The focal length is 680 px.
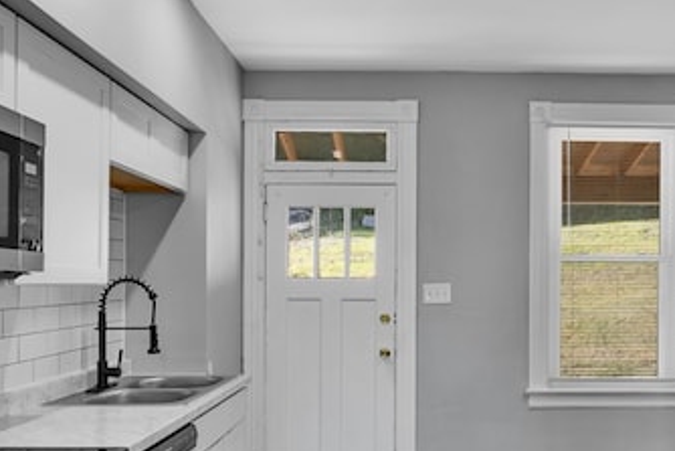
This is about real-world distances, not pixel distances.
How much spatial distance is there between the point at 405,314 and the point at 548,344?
0.88 metres

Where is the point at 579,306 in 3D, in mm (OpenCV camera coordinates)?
(1456, 485, 3942)

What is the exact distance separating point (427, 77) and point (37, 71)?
2.46 metres

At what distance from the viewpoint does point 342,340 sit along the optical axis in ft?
13.1

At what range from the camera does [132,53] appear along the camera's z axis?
8.44 ft

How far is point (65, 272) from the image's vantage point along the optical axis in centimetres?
225

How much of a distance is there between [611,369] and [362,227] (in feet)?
5.63

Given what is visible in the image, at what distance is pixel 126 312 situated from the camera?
3.38 meters

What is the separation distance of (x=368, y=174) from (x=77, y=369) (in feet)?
6.29

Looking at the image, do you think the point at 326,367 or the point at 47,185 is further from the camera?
the point at 326,367

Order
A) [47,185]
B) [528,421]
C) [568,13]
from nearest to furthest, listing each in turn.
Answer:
[47,185], [568,13], [528,421]

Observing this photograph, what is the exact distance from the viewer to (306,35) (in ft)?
11.8

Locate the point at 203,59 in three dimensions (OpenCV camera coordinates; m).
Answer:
(-0.62, -0.78, 3.42)

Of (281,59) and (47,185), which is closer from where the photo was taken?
(47,185)

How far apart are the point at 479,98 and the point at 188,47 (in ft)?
5.67

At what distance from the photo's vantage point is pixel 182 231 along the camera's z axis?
3.46 m

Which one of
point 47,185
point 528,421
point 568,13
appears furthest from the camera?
point 528,421

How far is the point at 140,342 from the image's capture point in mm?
3414

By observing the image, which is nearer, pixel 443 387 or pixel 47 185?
pixel 47 185

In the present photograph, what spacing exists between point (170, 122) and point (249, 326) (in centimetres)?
133

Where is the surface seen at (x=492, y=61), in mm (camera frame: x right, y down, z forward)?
(886, -923, 3876)

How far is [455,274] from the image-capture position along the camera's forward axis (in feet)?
13.1

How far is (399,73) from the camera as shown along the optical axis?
4116 millimetres
